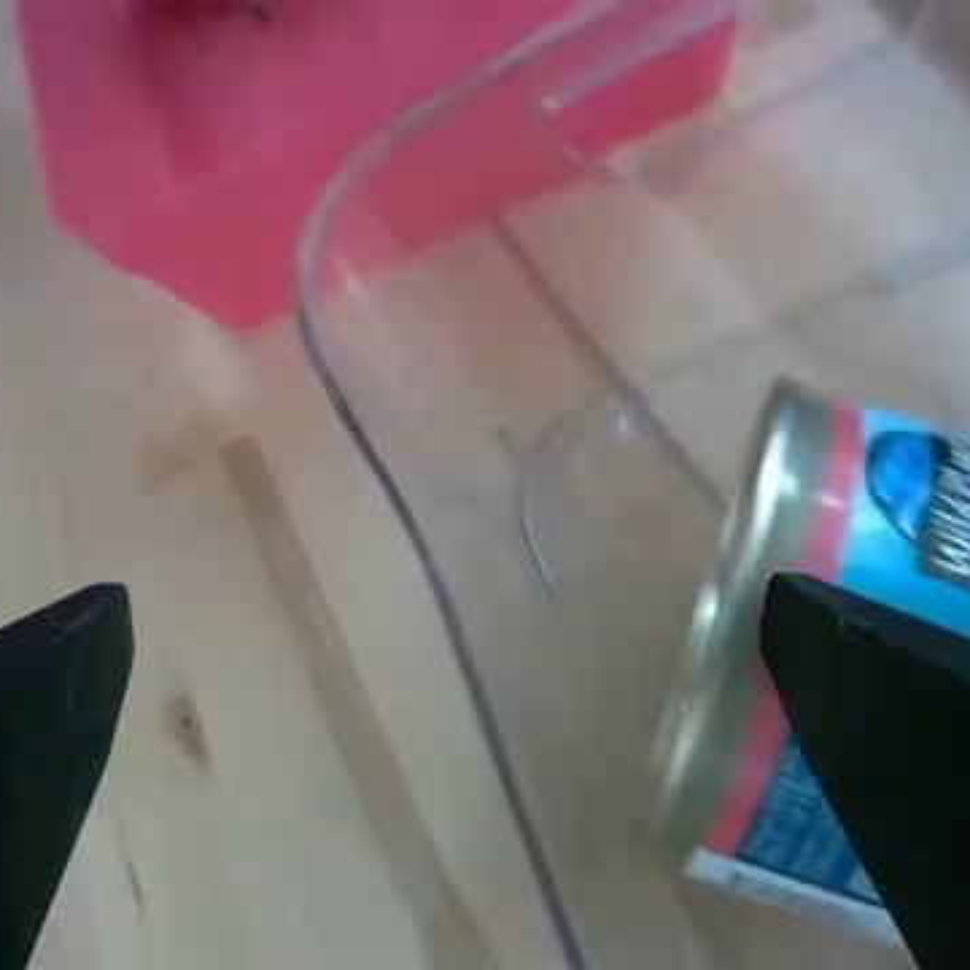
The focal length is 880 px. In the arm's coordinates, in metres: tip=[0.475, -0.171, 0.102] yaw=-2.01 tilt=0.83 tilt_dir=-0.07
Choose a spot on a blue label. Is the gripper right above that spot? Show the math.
Blue label: at (909, 583)
Spot straight below the gripper: (596, 724)
Error right in the picture ≈ 0.052 m
Error up in the picture ≈ 0.006 m
Picture right, in the arm's axes = (cos(yaw), sin(yaw)) = (cos(-2.01), sin(-2.01)) = (-0.425, -0.905)
Picture up, in the arm's axes = (-sin(yaw), cos(yaw)) = (0.905, -0.425)
Move = error right × picture right + error up × picture up = 0.052 × (-0.425, -0.905) + 0.006 × (0.905, -0.425) = (-0.017, -0.050) m
Target = tip + move = (0.475, -0.171) + (-0.017, -0.050) = (0.458, -0.221) m
Length of the move = √((-0.017)² + (-0.050)²) = 0.053 m
Lined up (within 0.02 m)? 0.053 ≥ 0.02, so no
